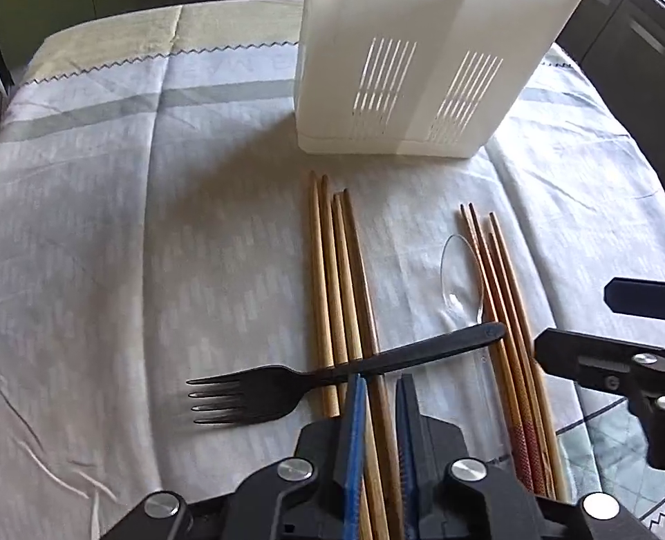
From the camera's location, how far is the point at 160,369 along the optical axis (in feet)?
0.646

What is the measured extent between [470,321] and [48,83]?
37.8cm

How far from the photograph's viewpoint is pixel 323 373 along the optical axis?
204mm

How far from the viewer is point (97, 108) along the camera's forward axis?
27.0 centimetres

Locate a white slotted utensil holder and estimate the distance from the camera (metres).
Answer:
[424,40], 0.192 metres

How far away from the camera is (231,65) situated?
1.002ft

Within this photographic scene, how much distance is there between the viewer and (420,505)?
7.2 cm

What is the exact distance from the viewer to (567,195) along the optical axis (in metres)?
0.294

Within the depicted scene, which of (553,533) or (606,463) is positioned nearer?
(553,533)

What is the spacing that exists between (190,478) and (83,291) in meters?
0.115

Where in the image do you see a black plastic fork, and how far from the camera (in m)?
(313,382), 0.202 m

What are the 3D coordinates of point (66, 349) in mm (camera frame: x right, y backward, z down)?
(-143, -192, 40)

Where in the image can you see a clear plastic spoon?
(462, 282)

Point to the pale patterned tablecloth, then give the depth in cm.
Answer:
(119, 247), 22.3 cm

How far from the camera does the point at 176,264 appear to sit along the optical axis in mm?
224

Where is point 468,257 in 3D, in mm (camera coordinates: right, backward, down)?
(83, -252, -8)

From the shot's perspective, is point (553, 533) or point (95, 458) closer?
point (553, 533)

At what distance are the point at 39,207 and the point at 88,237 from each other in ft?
0.167

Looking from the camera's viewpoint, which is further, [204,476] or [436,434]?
[204,476]

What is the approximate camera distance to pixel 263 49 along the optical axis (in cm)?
32.1
